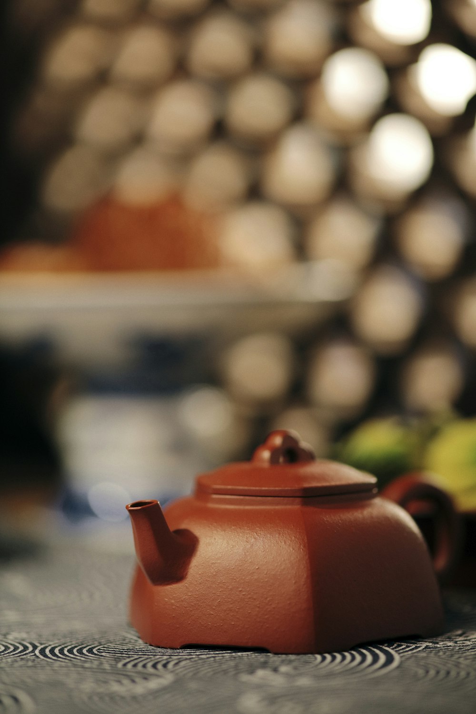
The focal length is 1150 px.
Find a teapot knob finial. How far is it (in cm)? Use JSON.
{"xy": [283, 449], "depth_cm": 46.3}
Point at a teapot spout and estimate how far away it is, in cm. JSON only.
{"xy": [160, 543], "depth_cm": 43.0}
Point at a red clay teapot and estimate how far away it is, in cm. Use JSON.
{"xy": [286, 556], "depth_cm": 42.3}
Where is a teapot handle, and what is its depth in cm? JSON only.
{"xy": [442, 515], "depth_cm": 48.4}
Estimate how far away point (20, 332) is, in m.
0.715
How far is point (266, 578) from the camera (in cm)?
42.1
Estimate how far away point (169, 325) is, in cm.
70.7
